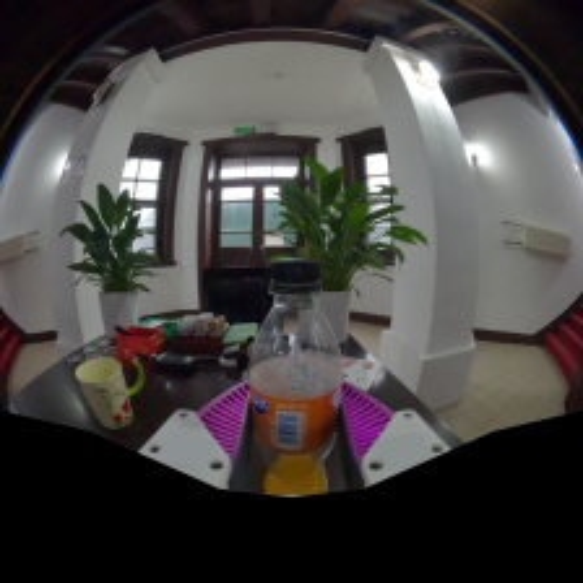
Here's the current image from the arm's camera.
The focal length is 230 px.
Where along the depth axis is point (113, 240), counting from the camera (centimetres)? A rough figure will do. Just the number.

52

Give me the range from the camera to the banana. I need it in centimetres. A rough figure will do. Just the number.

not in view

For this image, determine the depth of the bottle. I need it in centimetres. A rough figure will do. Just the number.

10

Please tell me the depth of the green plant at (110, 240) as seen from the camera. I need it in centimetres. A rough figure will do. Just the number.

56

